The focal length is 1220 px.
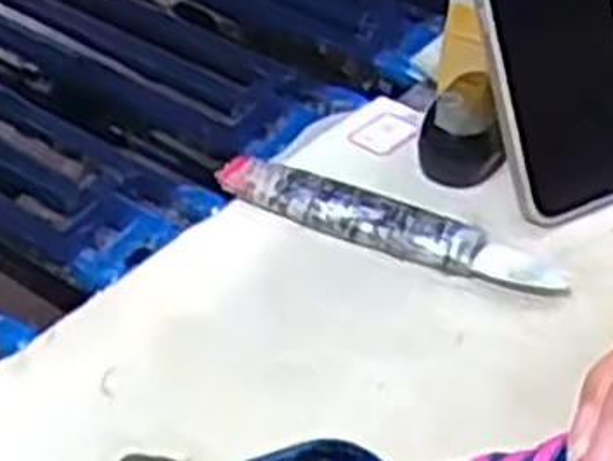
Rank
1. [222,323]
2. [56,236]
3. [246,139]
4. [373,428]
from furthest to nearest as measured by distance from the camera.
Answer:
[246,139], [56,236], [222,323], [373,428]

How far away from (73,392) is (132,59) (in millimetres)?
374

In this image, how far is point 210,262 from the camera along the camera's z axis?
0.545 metres

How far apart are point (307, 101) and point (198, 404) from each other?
32.6cm

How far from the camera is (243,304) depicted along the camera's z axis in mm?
525

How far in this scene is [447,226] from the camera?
542 millimetres

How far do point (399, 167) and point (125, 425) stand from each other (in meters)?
0.209

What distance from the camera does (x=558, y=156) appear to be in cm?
56.9

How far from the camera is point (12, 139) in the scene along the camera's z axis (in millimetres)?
726

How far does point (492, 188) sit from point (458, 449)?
163 mm

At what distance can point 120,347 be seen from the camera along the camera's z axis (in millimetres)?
501

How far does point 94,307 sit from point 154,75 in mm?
309

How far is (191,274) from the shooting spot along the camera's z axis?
0.541m

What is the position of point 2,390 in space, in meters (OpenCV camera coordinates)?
(-0.115, 0.061, 0.484)

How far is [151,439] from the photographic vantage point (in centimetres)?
46.4

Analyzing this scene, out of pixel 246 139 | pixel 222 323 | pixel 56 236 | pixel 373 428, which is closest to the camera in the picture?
pixel 373 428

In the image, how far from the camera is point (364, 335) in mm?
509

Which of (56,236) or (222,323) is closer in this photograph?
(222,323)

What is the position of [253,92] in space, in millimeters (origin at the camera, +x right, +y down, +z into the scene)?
(-33, -87, 779)

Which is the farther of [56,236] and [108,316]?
[56,236]

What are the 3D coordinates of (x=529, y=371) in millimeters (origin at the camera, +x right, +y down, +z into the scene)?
(91, 58, 496)

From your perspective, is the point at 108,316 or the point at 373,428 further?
the point at 108,316

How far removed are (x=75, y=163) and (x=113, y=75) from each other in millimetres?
115
